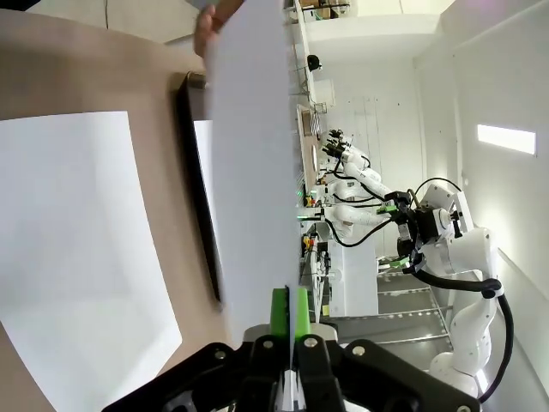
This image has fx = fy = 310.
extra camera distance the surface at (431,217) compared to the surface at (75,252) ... 0.31 metres.
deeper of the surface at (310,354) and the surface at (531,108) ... The surface at (531,108).
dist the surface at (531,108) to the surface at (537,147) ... 0.29 metres.
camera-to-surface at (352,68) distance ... 4.03 metres.
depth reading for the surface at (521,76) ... 1.67 metres.
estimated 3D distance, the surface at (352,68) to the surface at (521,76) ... 2.69 metres.
